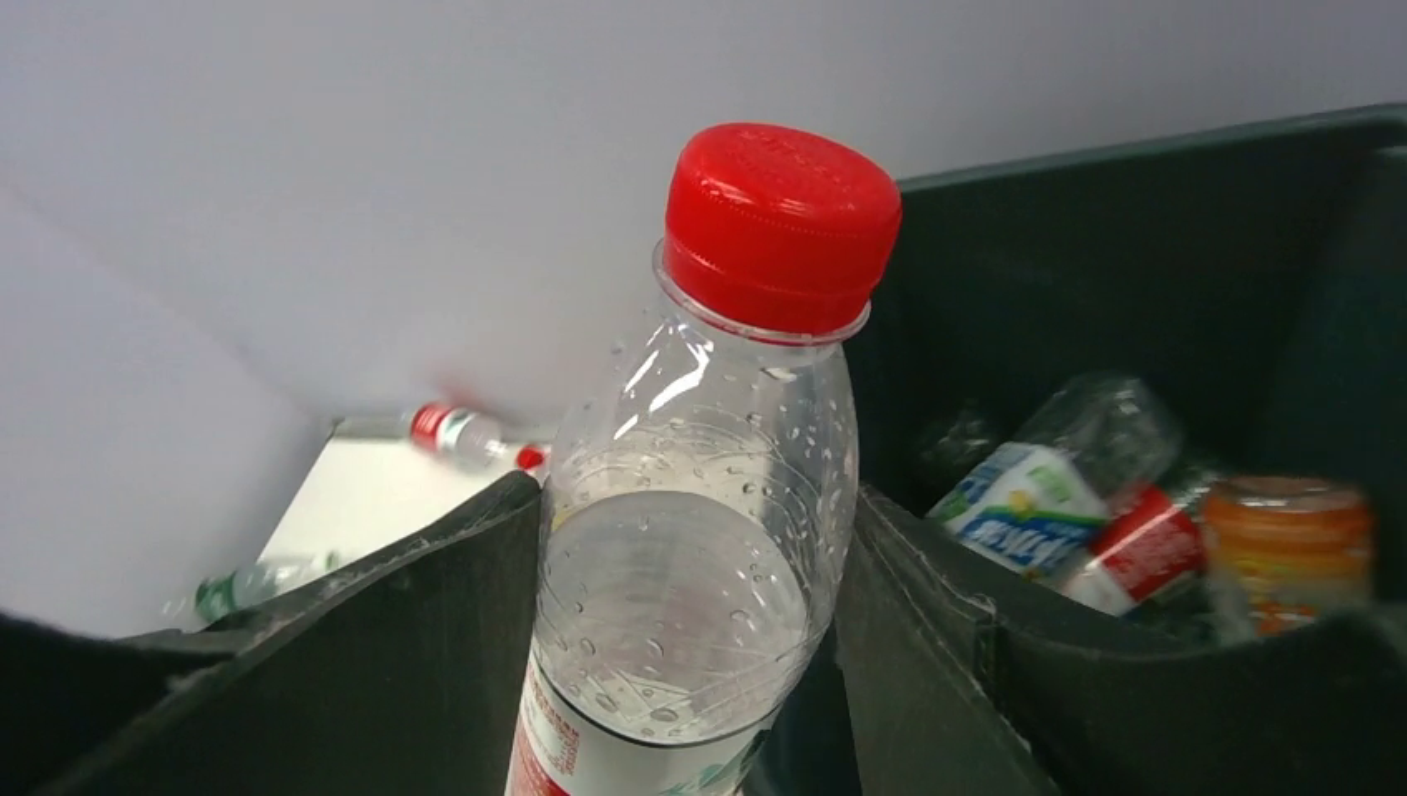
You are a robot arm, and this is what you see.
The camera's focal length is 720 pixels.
- Before I do anything, I need to know how wide the red cap at x=783, y=203 is. In meters, please.
- 0.032 metres
